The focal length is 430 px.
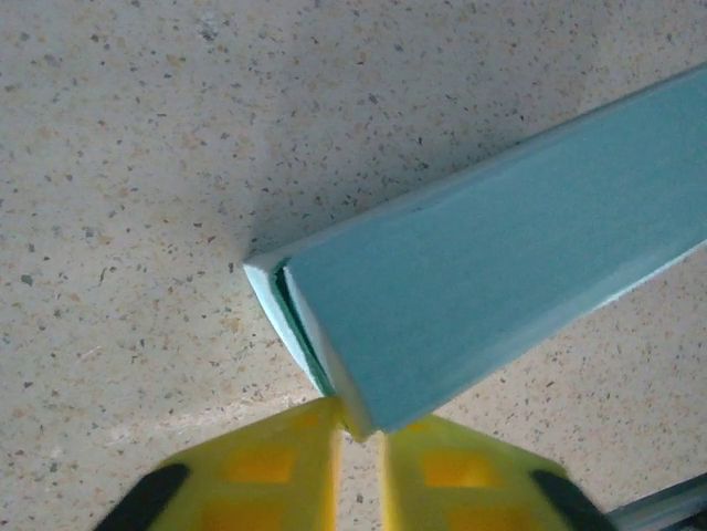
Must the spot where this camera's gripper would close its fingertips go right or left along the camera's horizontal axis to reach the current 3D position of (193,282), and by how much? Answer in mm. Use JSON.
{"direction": "left", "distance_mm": 67}

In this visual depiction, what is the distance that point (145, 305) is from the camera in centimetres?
17.1

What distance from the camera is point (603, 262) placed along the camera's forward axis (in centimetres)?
9.8

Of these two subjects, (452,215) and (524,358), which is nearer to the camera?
(452,215)

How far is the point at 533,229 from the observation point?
9.6 cm

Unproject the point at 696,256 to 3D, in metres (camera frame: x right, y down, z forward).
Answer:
(0.221, -0.006, 0.273)

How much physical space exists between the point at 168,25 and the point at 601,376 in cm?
28.8

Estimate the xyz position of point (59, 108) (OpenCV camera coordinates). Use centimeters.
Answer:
(-10.7, -5.7, 15.4)

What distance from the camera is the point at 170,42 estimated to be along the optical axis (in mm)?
164

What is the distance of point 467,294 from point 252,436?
0.166 ft

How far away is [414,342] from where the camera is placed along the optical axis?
0.088m

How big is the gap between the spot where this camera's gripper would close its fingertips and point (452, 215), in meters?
0.049

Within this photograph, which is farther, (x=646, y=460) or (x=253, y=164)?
(x=646, y=460)

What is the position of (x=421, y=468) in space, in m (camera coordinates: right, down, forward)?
(0.010, 0.031, 0.065)

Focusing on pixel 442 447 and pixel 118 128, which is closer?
pixel 442 447

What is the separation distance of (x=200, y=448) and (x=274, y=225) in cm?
12.6

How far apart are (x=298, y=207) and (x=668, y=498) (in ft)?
1.044

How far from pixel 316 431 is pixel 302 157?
13.5 cm

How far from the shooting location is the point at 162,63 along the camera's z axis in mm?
164

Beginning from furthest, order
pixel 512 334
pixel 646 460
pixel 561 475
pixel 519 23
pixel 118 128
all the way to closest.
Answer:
pixel 646 460, pixel 519 23, pixel 118 128, pixel 512 334, pixel 561 475

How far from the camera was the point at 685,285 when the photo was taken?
0.273 metres

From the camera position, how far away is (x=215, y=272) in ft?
0.587

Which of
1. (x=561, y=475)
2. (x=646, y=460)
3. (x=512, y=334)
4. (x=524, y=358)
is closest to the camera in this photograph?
(x=561, y=475)

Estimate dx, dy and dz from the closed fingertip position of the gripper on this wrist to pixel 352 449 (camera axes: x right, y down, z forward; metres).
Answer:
(-0.002, 0.056, 0.116)

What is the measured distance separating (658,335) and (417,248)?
0.849 feet

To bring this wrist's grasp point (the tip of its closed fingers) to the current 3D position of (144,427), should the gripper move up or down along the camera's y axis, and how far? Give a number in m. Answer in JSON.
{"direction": "down", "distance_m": 0.033}

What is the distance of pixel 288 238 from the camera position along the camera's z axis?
0.614ft
